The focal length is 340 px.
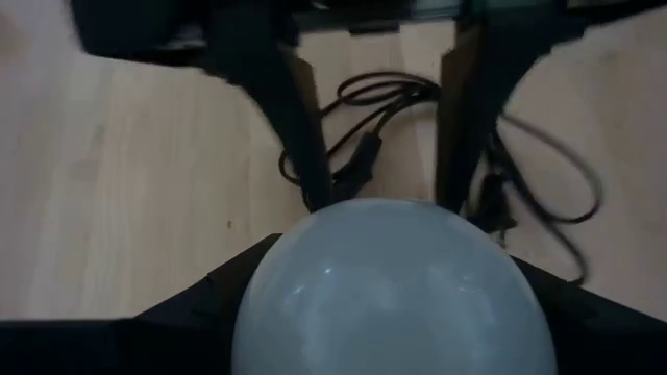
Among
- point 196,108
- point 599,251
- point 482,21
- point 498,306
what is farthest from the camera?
point 196,108

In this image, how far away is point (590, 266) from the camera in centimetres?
21.2

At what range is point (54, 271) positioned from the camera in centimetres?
25.1

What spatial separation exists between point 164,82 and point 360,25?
234 millimetres

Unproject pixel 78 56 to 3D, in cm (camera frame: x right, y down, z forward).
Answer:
(-24.1, -12.6, 31.2)

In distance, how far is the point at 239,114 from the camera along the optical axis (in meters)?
0.274

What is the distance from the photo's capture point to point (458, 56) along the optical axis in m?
0.119

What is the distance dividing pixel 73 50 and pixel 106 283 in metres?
0.228

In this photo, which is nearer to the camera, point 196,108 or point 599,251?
point 599,251

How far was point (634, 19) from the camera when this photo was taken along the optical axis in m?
0.262

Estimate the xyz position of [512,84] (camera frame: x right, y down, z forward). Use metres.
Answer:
(0.058, -0.035, 0.109)

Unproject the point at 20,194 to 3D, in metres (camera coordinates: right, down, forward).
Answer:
(-0.259, 0.003, 0.274)

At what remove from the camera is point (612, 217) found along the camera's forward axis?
0.219m

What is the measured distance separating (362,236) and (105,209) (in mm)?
261

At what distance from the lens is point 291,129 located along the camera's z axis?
12.5 cm

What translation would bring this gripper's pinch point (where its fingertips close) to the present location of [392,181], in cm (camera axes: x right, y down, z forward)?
(3.0, -2.6, 13.3)

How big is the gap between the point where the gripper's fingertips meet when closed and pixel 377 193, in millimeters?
134

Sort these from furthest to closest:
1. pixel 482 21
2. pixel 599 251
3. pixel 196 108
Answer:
pixel 196 108 → pixel 599 251 → pixel 482 21

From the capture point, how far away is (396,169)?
245 mm

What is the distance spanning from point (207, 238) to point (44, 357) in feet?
0.717

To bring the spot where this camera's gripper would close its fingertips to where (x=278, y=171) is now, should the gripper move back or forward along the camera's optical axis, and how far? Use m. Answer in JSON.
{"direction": "forward", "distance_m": 0.145}

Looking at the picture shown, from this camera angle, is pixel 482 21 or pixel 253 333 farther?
pixel 482 21

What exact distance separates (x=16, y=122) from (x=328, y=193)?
32.8cm

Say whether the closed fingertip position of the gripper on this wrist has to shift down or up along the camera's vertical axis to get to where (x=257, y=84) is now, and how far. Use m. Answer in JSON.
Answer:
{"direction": "up", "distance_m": 0.056}

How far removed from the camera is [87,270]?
24.8cm

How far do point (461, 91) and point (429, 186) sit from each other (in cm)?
13.1

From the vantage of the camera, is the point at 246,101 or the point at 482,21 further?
the point at 246,101
